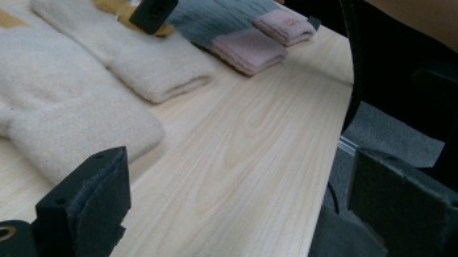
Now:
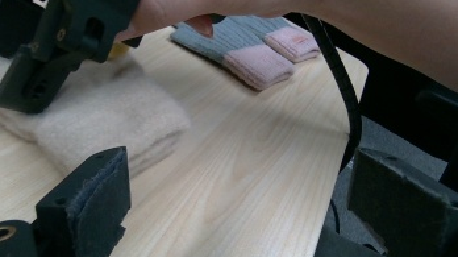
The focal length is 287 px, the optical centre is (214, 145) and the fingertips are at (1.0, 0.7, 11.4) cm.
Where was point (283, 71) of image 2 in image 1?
[274, 55]
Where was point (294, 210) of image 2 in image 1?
[290, 196]
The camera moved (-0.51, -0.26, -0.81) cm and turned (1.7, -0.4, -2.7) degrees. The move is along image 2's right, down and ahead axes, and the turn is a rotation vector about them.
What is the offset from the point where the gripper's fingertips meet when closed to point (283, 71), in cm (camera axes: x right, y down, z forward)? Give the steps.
Match in image 1: (274, 55)
Lens distortion: small
Without the rotation = (274, 55) rotated by (-1.7, 0.4, 2.7) degrees = (280, 67)
Disparity in y = 67 - 71 = -4 px, too small to triangulate
Estimated depth ≈ 30.3 cm
Right of the camera = (x - centre x) * depth / focal length = (283 - 214) * 30.3 / 287 = 7.3 cm
Down from the camera = (y - centre y) * depth / focal length = (71 - 145) * 30.3 / 287 = -7.8 cm
Offset = (right, down, depth) - fingertips = (7.3, -7.8, 30.3) - (1.0, 0.7, 11.4) = (6.3, -8.5, 18.9) cm
Is that point where the fingertips would close? no
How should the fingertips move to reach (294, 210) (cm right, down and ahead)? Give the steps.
Match in image 1: (290, 196)
Lens distortion: small
Without the rotation = (290, 196) rotated by (-1.7, 0.4, 2.7) degrees = (290, 209)
Disparity in x = 290 - 294 = -4 px, too small to triangulate
Estimated depth ≈ 20.0 cm
Right of the camera = (x - centre x) * depth / focal length = (294 - 214) * 20.0 / 287 = 5.6 cm
Down from the camera = (y - centre y) * depth / focal length = (210 - 145) * 20.0 / 287 = 4.5 cm
Offset = (right, down, depth) - fingertips = (5.6, 4.5, 20.0) - (1.0, 0.7, 11.4) = (4.6, 3.8, 8.6) cm
Is that point where the fingertips would close? no
